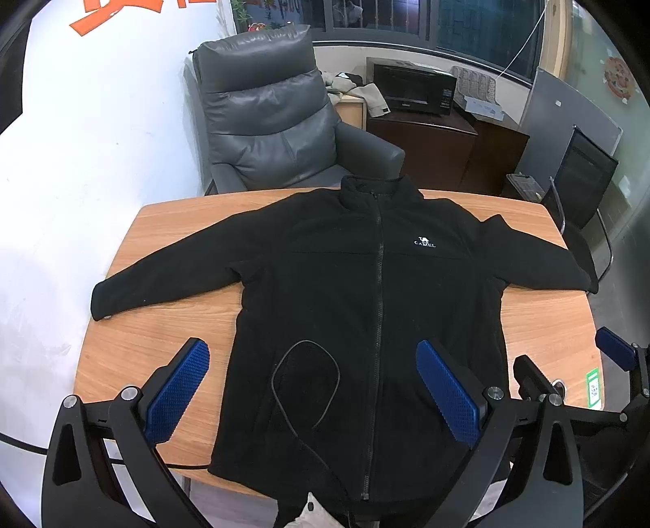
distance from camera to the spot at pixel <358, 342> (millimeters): 350
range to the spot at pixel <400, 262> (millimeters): 416
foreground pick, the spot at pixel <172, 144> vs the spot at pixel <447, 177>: spot at pixel <172, 144>
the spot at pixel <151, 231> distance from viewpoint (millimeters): 603
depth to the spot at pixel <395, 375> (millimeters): 316
